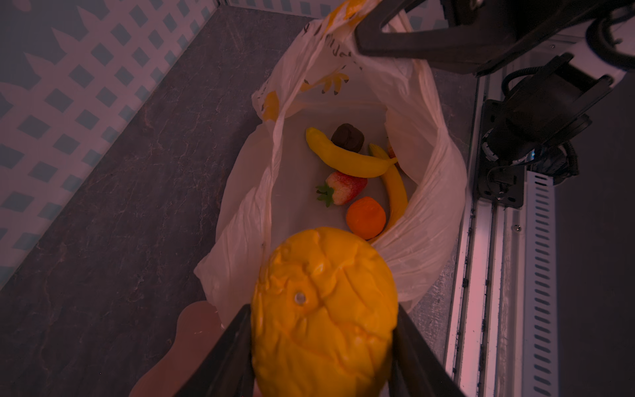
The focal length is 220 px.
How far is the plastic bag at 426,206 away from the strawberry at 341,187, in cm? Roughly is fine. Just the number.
21
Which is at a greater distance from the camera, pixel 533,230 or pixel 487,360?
pixel 533,230
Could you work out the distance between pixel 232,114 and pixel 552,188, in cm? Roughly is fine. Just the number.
60
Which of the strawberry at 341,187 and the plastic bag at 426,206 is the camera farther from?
strawberry
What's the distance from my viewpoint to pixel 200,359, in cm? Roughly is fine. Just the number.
29
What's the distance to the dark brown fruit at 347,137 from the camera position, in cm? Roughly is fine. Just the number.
37
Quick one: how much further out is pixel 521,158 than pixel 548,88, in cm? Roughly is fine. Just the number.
10
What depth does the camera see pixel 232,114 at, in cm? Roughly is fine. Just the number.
48
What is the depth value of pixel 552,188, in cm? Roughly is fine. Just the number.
36
